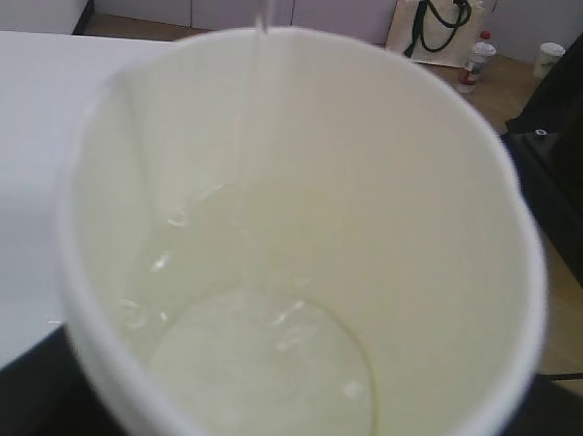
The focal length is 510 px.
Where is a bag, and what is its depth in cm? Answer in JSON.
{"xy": [433, 31], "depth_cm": 197.3}
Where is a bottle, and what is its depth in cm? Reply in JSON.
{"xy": [482, 50], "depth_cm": 188.8}
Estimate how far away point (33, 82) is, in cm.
39.0
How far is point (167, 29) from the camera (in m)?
1.883
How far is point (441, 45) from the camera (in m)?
2.000
